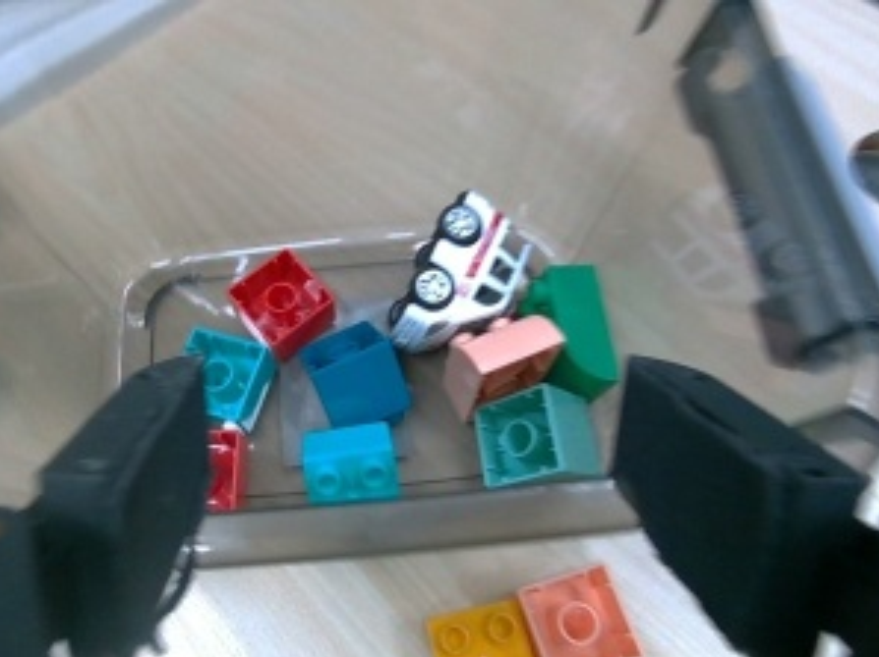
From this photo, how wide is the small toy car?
About 3.8 cm across.
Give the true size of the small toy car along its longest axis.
I'd guess 6.1 cm.
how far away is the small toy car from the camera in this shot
Roughly 23.7 cm from the viewpoint.
